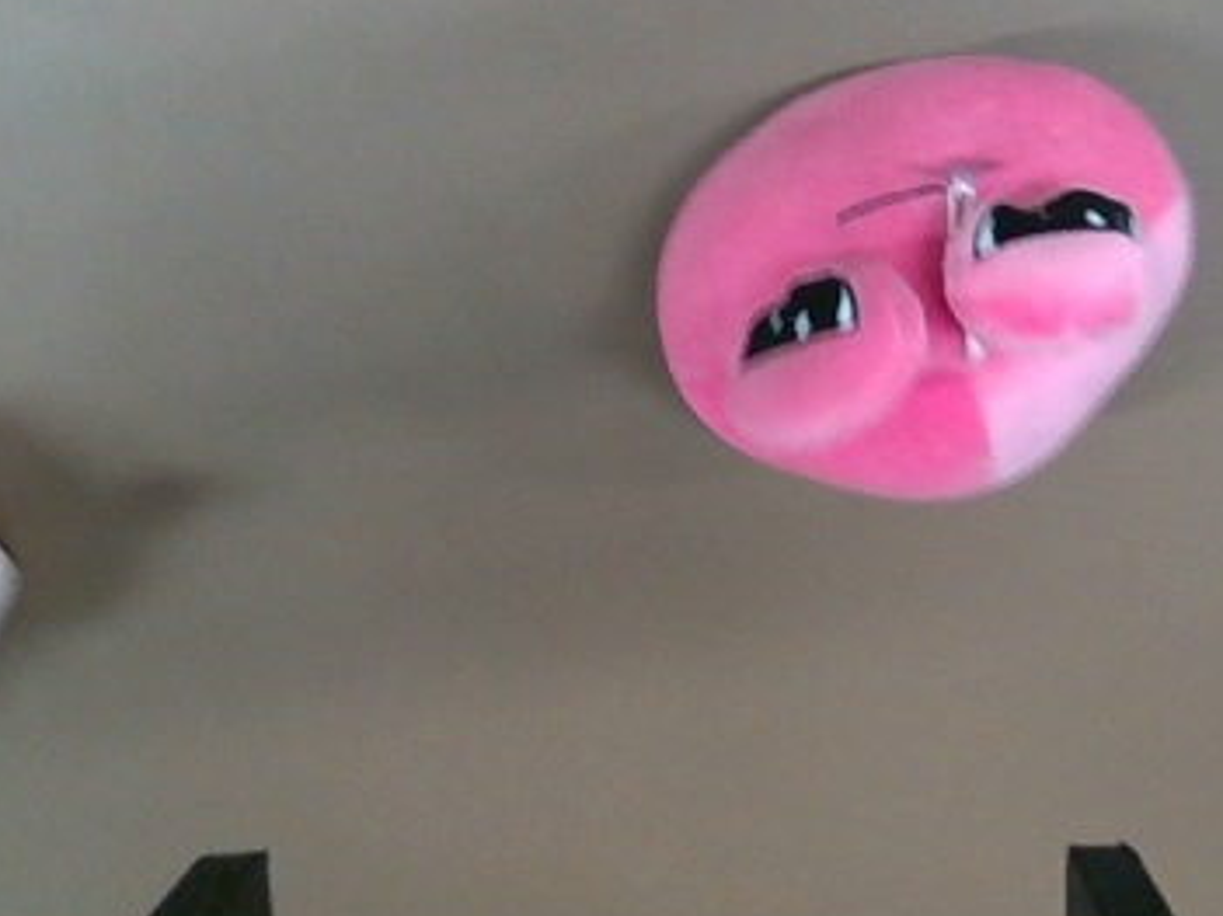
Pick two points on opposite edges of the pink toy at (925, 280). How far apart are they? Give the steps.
Real span: about 14.8 cm
Edge pixels: (925, 64), (925, 496)
Apparent span = 496 - 64 = 432 px
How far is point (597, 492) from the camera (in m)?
0.610
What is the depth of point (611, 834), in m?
0.682
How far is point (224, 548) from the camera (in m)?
0.641
